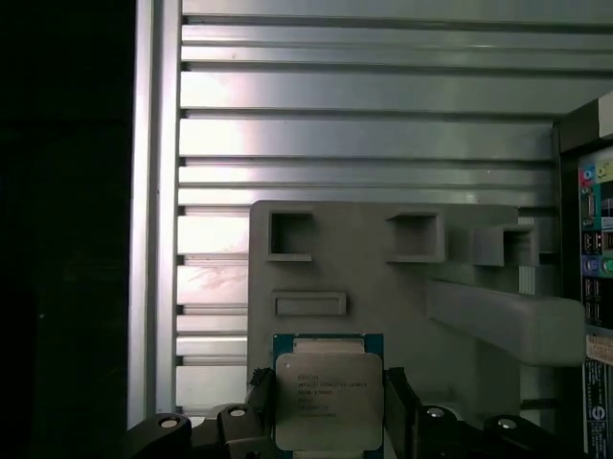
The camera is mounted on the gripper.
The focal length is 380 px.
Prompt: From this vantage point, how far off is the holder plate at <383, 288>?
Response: The camera is 11.8 in from the holder plate at <383, 288>.

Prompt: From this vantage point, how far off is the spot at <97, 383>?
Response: The camera is 42.9 in from the spot at <97, 383>.

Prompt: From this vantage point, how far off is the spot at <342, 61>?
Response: The camera is 12.4 in from the spot at <342, 61>.

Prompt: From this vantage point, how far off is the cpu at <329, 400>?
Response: The camera is 5.9 in from the cpu at <329, 400>.

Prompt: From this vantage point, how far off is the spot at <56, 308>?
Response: The camera is 43.2 in from the spot at <56, 308>.

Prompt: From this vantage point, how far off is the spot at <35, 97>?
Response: The camera is 43.8 in from the spot at <35, 97>.

